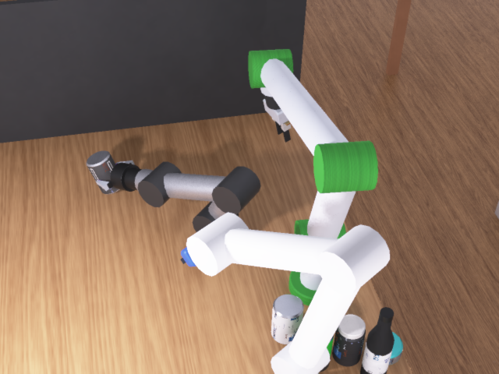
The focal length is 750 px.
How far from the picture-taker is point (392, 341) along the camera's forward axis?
1.67m

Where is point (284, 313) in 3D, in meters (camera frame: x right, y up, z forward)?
(0.082, -0.298, 1.769)

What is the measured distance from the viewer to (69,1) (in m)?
2.12

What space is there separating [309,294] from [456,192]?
1927 mm

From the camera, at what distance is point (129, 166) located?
2088 millimetres

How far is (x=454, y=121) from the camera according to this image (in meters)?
4.05

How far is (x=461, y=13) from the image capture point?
4.93 m

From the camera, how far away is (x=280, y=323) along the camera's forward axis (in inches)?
70.27

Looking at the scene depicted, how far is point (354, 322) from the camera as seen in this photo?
1.74 m

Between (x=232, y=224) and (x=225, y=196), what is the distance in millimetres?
403

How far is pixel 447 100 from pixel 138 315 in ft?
9.21

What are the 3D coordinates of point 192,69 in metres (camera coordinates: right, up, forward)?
(-0.180, 0.369, 2.364)

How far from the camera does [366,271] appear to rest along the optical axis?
4.274 feet

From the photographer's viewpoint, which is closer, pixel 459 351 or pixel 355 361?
pixel 355 361

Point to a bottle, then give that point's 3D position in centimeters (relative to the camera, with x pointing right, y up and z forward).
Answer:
[379, 345], at (28.7, -35.1, 166.2)

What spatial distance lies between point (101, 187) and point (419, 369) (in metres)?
1.46

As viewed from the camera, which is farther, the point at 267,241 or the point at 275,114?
the point at 275,114

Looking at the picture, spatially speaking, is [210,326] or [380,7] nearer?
[210,326]
